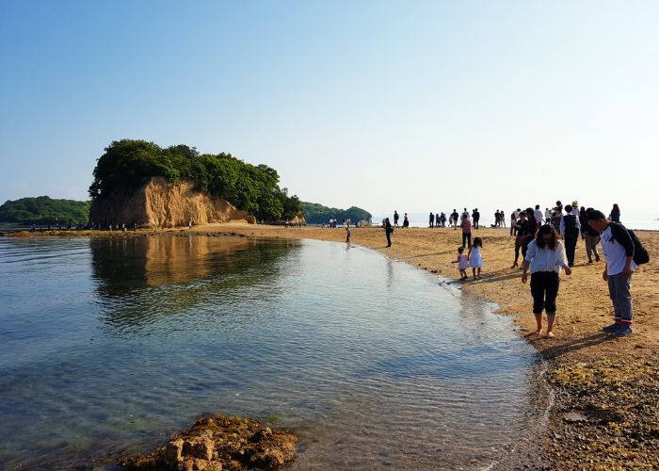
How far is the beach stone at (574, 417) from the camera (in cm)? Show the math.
Endpoints: (562, 417), (586, 417)
Actual size ≈ 30.5 cm
Size in pixels = 586 - 562 = 24 px
Focal length ≈ 440 px
Distance = focal length · actual size / size in pixels = 440 · 30.5 / 24 = 559.2 cm
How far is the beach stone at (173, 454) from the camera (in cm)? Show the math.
Endpoints: (176, 438), (173, 467)
Actual size ≈ 32.0 cm
Size in pixels = √((176 - 173)² + (467 - 438)²) = 29 px
Distance = focal length · actual size / size in pixels = 440 · 32.0 / 29 = 485.5 cm
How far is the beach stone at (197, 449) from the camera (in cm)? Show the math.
Endpoints: (183, 447), (214, 447)
Actual size ≈ 35.0 cm
Size in pixels = 214 - 183 = 31 px
Distance = focal length · actual size / size in pixels = 440 · 35.0 / 31 = 496.8 cm
